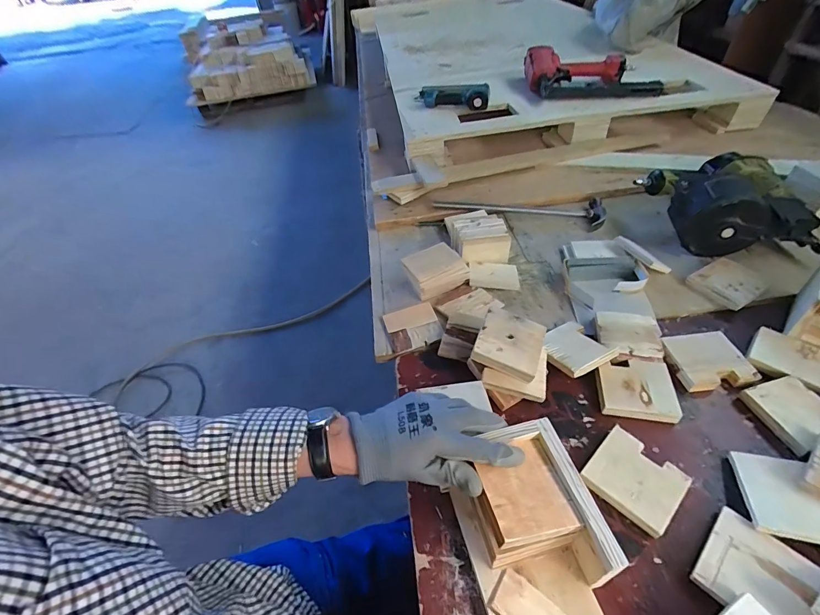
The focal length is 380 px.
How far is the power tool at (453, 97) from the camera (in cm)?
104.4
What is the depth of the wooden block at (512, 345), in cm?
53.7
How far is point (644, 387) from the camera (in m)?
0.512
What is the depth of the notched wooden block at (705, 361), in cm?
54.7
